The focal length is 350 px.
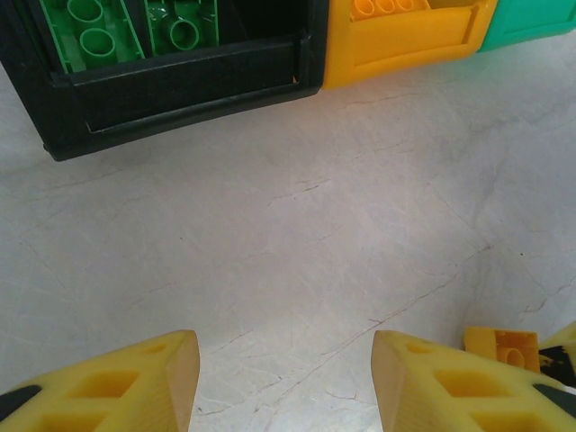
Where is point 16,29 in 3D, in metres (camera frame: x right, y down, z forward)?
(-0.077, -0.055, 0.102)

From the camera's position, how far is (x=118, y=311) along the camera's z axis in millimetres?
147

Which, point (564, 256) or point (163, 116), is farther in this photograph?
point (564, 256)

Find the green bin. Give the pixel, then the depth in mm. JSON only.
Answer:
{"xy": [531, 23], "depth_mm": 236}

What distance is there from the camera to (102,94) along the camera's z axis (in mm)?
123

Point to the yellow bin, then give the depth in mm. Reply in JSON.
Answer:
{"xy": [404, 49], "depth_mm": 187}

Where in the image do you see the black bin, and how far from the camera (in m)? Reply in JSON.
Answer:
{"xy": [181, 85], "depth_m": 0.137}

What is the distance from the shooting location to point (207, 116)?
5.88 inches

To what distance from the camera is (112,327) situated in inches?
5.69

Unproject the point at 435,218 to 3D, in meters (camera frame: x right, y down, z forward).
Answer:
(0.093, 0.001, 0.215)

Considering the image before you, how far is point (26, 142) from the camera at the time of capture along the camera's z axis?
5.87 inches

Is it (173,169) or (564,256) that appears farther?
(564,256)

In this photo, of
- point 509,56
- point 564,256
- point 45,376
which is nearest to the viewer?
point 45,376

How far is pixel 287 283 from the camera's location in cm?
17.4

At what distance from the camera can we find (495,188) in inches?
9.42

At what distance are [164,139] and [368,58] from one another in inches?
4.29

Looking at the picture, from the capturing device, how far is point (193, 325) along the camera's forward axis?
0.155m

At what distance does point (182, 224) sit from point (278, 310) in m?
0.061

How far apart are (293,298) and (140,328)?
0.070 m

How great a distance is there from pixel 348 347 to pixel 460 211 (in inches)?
4.54
